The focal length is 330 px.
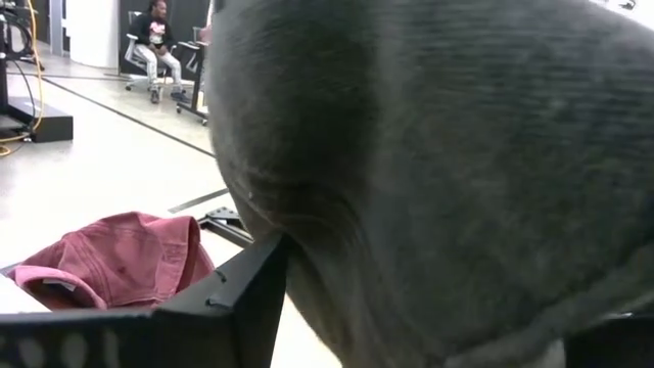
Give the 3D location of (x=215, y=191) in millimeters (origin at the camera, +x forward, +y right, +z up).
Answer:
(2659, -924, -38)

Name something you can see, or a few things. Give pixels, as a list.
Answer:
- seated person [154, 37]

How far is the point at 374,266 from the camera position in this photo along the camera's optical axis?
7.4cm

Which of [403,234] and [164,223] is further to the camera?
[164,223]

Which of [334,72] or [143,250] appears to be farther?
[143,250]

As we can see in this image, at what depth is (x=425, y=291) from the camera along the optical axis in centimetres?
6.7

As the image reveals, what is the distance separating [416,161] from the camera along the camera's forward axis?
6.4 centimetres

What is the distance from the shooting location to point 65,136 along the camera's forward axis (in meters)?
2.722

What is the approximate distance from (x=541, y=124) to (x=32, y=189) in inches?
105.84

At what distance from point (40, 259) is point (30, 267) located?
0.052m

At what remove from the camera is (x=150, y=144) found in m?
3.101

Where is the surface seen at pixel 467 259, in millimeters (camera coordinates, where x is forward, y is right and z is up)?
(62, 26, -14)

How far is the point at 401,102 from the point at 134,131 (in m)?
3.823

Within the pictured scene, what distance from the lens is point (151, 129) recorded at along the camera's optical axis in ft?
11.344

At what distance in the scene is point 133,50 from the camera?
4.179 meters

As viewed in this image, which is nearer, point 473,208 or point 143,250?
point 473,208

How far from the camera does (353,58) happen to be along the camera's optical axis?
0.220 ft

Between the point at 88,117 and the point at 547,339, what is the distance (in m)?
4.103
